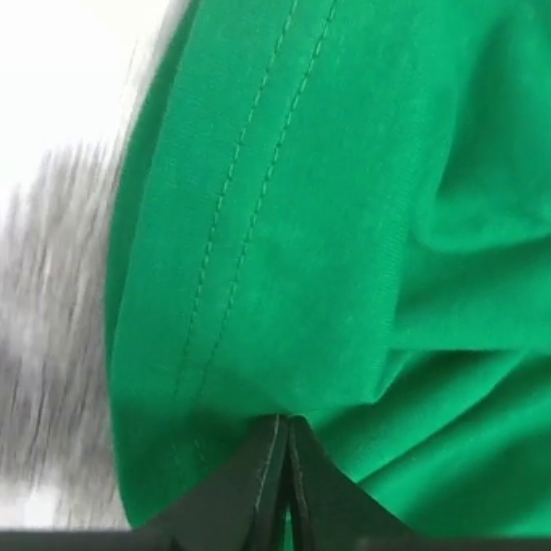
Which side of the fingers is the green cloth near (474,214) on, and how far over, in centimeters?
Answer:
The side-to-side move that centers the gripper on the green cloth near (474,214) is 3.9 cm to the right.
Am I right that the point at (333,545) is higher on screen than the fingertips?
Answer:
No.
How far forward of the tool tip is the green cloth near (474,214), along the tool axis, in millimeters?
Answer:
The gripper's remaining advance to be level with the green cloth near (474,214) is 22 mm.
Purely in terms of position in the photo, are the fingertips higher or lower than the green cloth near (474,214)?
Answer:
In the photo, the fingertips appear lower than the green cloth near (474,214).
